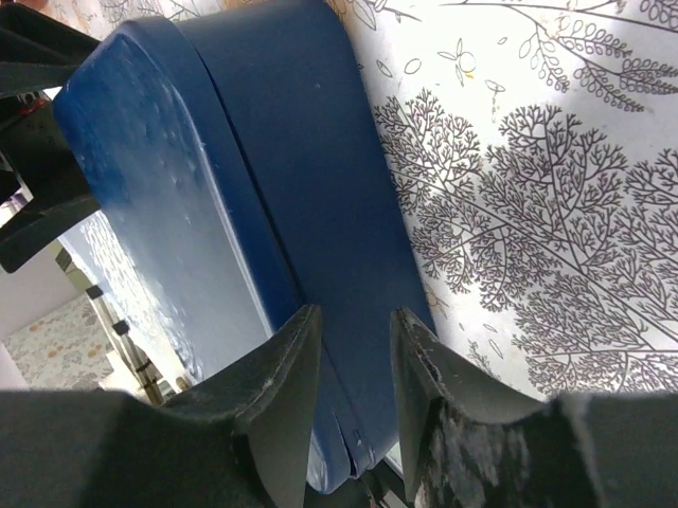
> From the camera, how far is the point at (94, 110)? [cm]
19.8 cm
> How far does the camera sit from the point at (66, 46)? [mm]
260 mm
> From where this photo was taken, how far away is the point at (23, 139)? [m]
0.280 m
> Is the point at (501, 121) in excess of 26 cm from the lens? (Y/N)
N
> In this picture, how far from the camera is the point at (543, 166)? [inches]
5.0 in
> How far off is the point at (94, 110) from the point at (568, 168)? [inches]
7.3 in
